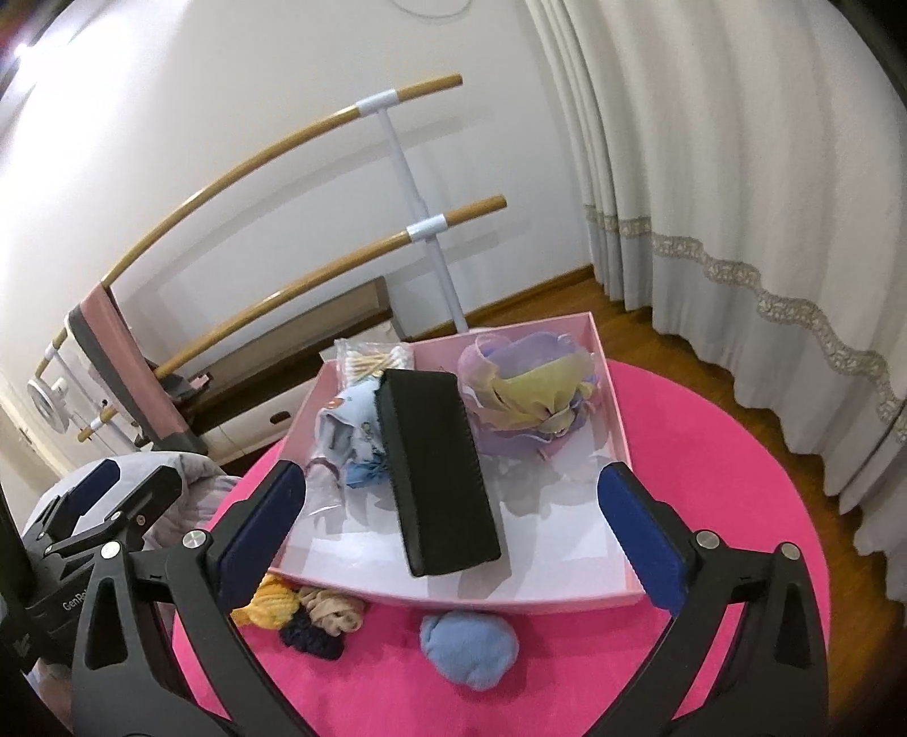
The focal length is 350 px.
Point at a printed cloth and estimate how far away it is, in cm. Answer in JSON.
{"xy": [346, 430], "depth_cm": 24.9}
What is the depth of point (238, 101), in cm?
89.6
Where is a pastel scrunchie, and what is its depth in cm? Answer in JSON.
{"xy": [526, 397], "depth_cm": 21.6}
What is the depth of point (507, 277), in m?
1.715
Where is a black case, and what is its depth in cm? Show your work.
Location: (436, 464)
Edges: (389, 478), (478, 458)
Span in the image = √((478 - 389)² + (478 - 458)²) = 91 px
Physical span ≈ 5.9 cm
Depth = focal length · physical span / span in the image = 350 · 5.9 / 91 = 22.7 cm
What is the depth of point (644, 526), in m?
0.075
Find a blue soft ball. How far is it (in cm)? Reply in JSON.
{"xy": [467, 647], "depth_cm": 14.0}
